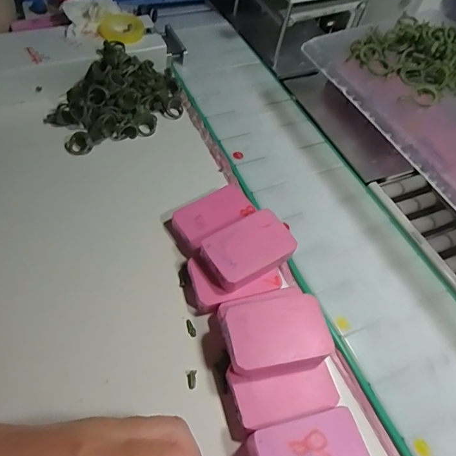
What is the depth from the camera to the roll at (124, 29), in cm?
47.4
